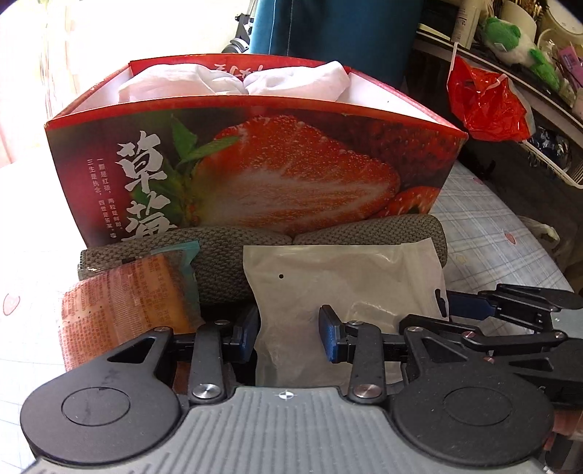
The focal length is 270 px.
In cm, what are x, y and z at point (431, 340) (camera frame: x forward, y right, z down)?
(8.4, 5.2, 3.4)

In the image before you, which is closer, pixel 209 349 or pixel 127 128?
pixel 209 349

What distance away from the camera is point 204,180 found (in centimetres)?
15.6

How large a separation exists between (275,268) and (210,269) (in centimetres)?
4.2

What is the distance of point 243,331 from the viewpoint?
4.10 inches

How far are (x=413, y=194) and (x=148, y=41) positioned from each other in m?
1.91

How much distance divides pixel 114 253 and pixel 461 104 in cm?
49.0

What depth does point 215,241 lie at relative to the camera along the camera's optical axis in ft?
0.56

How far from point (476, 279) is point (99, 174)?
0.35 metres

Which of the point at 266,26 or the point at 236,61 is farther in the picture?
the point at 266,26

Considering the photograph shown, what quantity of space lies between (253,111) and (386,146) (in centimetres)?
9.5

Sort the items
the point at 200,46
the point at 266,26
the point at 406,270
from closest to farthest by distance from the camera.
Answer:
the point at 406,270 < the point at 266,26 < the point at 200,46

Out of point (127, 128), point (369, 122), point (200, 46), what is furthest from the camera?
point (200, 46)

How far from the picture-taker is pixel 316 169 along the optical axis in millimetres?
172

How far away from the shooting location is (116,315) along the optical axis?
112 millimetres

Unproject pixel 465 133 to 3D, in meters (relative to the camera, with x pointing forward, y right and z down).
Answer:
(0.178, 0.149, -0.094)

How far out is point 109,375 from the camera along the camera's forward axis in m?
0.06

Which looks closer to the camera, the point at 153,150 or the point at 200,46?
the point at 153,150

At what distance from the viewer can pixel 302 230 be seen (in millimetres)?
212

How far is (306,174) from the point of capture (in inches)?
6.80

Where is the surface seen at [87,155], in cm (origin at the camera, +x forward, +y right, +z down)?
(11.8, -11.4, -5.1)

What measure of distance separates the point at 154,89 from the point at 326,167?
175 mm

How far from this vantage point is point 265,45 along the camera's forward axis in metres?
0.38
